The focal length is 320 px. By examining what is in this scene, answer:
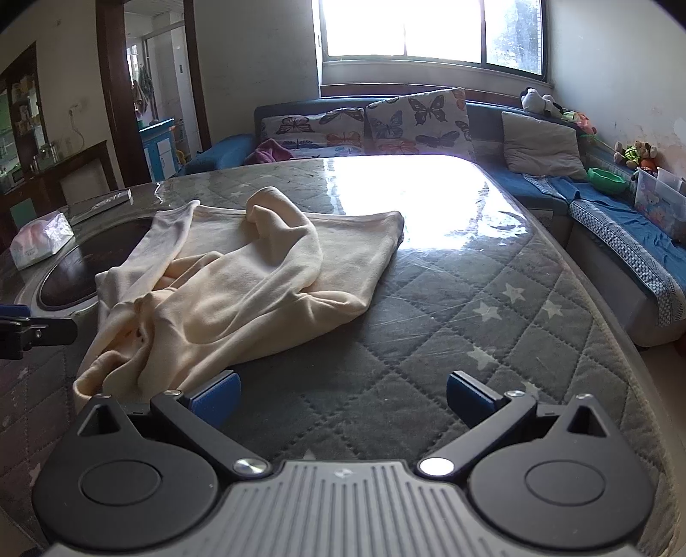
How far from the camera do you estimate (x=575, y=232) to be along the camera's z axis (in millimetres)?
1264

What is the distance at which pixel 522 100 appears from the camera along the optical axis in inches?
66.08

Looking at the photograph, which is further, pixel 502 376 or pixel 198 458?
pixel 502 376

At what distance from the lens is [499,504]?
1.69 inches

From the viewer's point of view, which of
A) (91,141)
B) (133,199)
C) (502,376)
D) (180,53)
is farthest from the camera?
(180,53)

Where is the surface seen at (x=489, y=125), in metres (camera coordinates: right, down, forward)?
(0.928, -1.087, 1.656)

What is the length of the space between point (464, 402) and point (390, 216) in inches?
10.54

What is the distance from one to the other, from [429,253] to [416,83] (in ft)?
8.317

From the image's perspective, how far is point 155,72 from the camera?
2780 millimetres

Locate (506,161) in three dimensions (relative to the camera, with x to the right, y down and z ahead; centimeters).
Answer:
(103.1, -85.2, 169.5)

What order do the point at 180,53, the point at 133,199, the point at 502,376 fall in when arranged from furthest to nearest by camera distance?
the point at 180,53, the point at 133,199, the point at 502,376

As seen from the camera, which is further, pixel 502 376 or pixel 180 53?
pixel 180 53

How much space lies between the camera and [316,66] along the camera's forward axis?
63.98 inches

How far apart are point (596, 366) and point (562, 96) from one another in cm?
302.5

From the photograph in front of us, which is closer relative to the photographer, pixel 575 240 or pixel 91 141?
pixel 575 240

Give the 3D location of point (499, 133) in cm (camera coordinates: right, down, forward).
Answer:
(100.6, -105.0, 167.2)

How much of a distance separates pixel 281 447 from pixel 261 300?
0.105m

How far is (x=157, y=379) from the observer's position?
0.168m

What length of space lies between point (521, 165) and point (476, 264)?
1.784m

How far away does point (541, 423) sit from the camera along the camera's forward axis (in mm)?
72

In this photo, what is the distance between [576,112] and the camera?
65.16 inches

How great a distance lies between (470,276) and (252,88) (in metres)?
2.066

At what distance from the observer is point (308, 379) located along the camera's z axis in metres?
0.199
